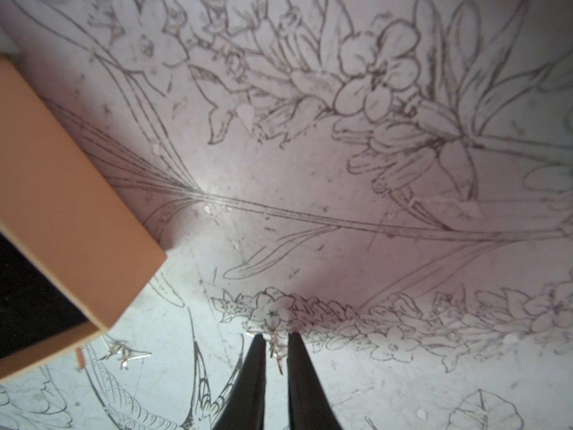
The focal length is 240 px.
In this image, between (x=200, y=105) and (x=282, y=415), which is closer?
(x=200, y=105)

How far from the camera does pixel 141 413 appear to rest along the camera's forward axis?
0.140 meters

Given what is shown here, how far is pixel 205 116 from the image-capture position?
0.230 feet

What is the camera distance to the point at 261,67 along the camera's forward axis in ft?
0.211

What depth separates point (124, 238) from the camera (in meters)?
0.074

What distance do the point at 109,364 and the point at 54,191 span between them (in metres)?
0.104

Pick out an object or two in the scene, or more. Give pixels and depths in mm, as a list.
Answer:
- small silver earring (274, 348): 109 mm

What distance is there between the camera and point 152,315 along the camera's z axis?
10.6 centimetres

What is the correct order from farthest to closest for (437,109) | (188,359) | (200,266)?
(188,359) > (200,266) > (437,109)

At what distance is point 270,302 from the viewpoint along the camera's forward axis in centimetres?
9.8

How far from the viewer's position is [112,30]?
0.062 m

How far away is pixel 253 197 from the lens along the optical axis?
0.262ft

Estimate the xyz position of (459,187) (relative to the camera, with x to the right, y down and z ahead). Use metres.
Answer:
(0.052, -0.008, 0.075)

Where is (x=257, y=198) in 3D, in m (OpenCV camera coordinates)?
(-0.010, -0.005, 0.080)

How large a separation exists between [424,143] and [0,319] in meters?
0.145

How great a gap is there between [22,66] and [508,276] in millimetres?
166

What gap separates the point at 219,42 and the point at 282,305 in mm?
86

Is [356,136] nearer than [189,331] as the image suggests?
Yes
